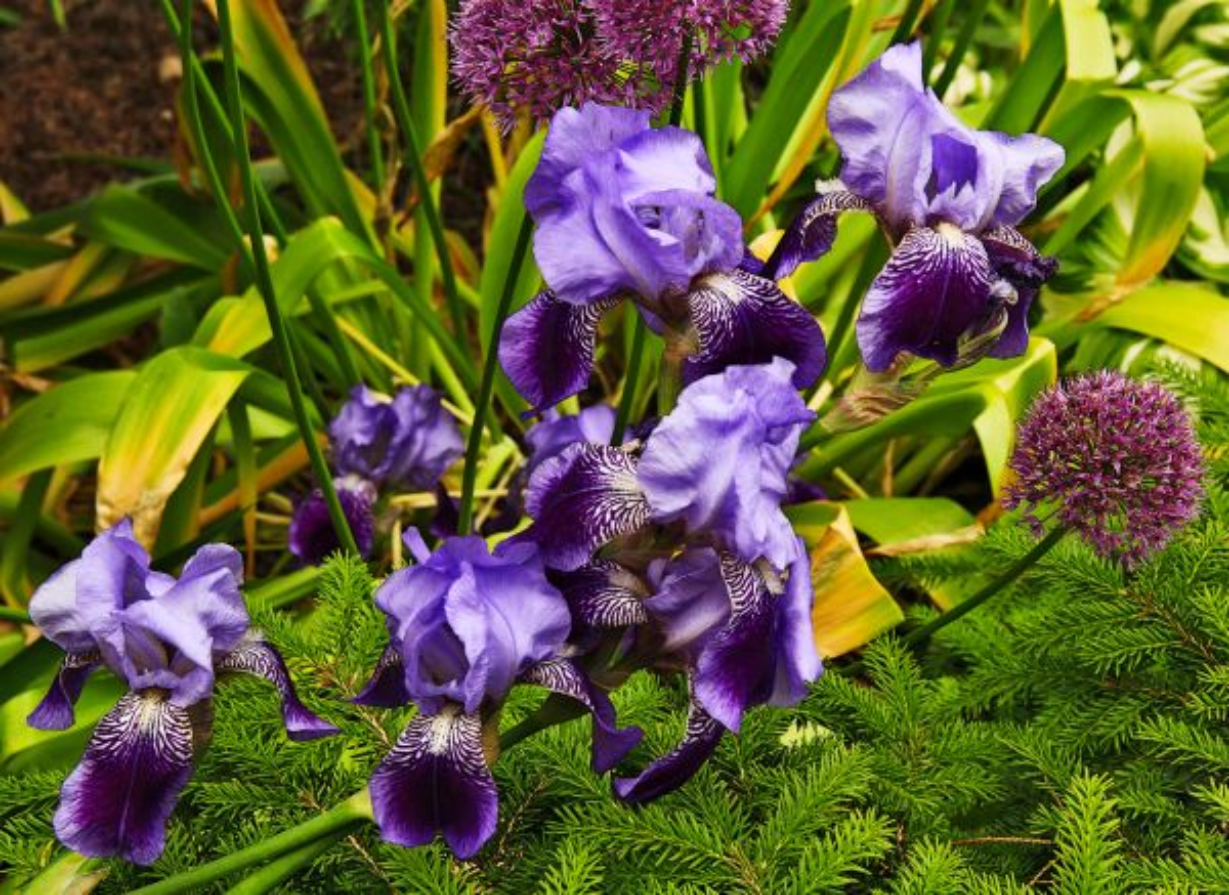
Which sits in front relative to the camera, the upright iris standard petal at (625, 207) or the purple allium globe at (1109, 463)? upright iris standard petal
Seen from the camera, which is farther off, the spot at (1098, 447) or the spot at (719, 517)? spot at (1098, 447)
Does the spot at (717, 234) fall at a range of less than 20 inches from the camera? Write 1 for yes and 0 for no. 0
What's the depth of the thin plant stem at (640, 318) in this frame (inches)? 34.7
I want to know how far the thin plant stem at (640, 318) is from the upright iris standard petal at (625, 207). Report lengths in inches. 3.5
